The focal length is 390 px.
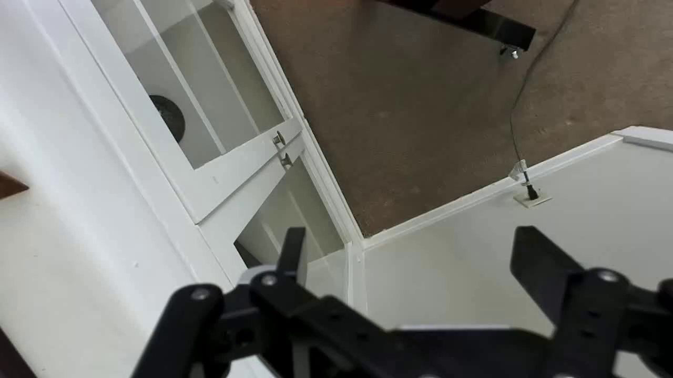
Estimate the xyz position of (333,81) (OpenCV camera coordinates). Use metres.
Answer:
(-0.023, -0.406, 1.416)

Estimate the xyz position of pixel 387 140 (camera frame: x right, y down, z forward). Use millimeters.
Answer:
(180, -192, 1449)

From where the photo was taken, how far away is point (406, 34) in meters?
1.307

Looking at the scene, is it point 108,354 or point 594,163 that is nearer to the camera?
point 108,354

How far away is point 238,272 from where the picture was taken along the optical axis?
0.480 meters

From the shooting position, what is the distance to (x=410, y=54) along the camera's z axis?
132.6 centimetres

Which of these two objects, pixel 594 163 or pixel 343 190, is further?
pixel 343 190

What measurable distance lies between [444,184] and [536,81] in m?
0.465

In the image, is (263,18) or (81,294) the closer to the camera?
(81,294)

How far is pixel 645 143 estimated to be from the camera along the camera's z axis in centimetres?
118.5

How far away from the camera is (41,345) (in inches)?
11.92

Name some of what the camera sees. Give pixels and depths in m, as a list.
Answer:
- white cabinet [215,184]: 0.521 m
- brown floor [420,132]: 1.415 m

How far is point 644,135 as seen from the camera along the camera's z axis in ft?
3.997

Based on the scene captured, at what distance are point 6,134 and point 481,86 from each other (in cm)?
133.2

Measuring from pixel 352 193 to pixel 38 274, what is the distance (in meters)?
1.292

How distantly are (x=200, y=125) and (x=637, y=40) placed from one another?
1385 millimetres

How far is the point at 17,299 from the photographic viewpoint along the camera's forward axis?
293mm

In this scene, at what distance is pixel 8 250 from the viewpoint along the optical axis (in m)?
0.282
